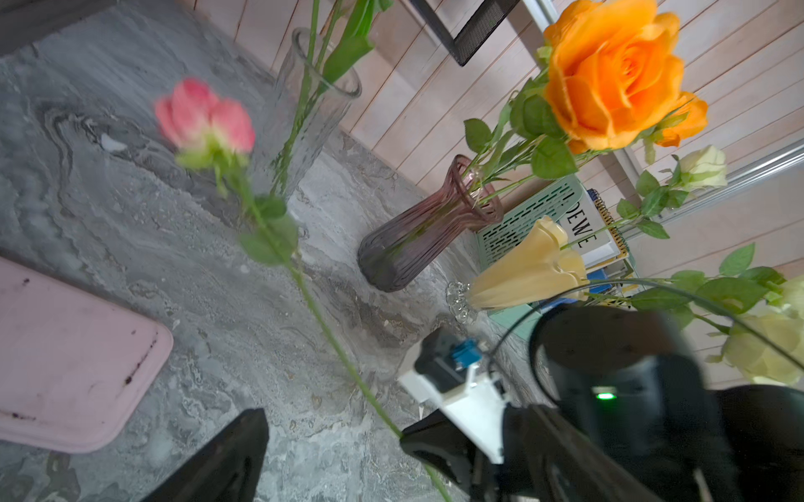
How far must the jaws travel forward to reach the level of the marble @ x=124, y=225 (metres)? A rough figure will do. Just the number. 0.20
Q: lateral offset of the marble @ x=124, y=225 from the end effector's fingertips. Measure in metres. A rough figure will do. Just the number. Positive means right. -0.27
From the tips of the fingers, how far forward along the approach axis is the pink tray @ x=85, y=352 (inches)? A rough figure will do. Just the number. 4
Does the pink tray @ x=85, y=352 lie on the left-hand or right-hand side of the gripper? left
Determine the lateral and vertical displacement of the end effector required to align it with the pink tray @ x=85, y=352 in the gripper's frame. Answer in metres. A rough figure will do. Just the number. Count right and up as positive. [-0.23, -0.06]
